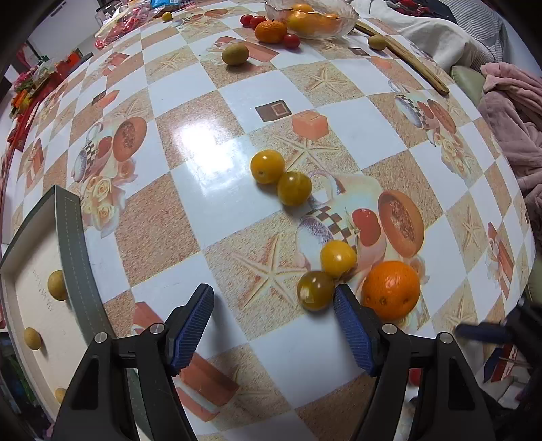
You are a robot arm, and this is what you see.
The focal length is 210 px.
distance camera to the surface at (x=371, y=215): 137mm
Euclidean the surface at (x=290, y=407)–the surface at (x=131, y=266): 153mm
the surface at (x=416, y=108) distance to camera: 161mm
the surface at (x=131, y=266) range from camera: 125mm
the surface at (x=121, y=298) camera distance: 120mm
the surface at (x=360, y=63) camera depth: 171mm
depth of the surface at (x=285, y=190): 122mm
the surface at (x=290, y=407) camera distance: 110mm
